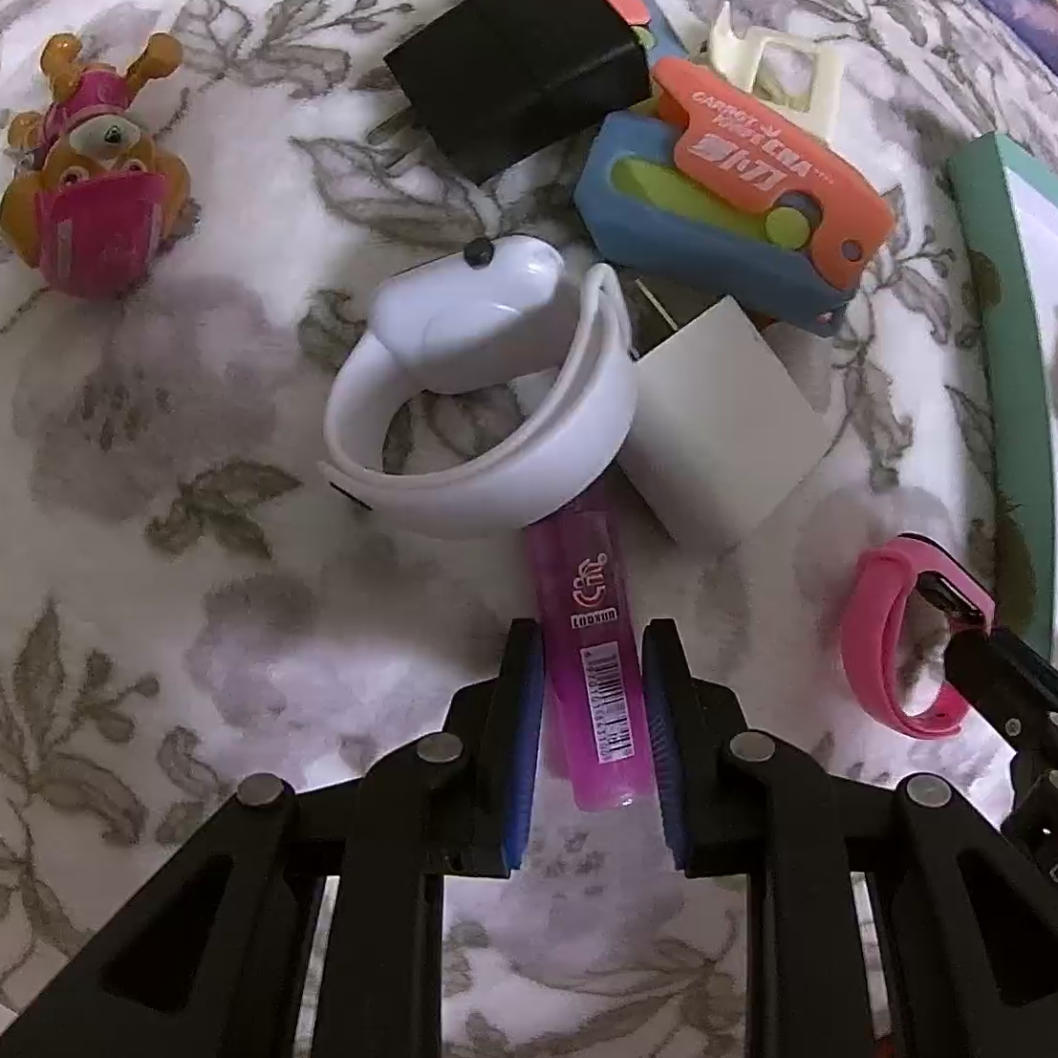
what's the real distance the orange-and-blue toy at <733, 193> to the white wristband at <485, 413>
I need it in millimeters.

approx 75 millimeters

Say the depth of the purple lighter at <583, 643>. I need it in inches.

About 4.6 inches.

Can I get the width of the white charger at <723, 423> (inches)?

Close to 1.6 inches.

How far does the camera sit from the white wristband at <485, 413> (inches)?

It's about 5.0 inches away.

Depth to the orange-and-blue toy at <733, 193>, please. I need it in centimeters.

Close to 11.7 centimeters.

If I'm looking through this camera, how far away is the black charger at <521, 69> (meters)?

It's roughly 0.102 meters from the lens.

